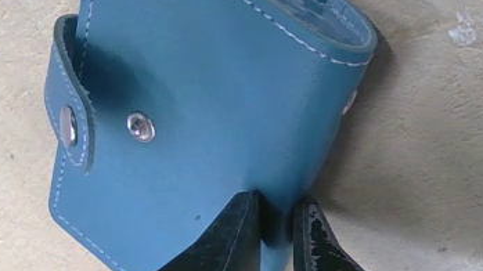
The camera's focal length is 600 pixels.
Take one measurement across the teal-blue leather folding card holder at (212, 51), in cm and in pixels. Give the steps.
Real size ~ 7.4 cm
Edge pixels: (51, 49), (323, 161)
Apparent size = sqrt((323 - 51)**2 + (161 - 49)**2) = 294 px
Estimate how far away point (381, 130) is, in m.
0.141
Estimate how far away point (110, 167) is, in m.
0.164
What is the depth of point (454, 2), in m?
0.124
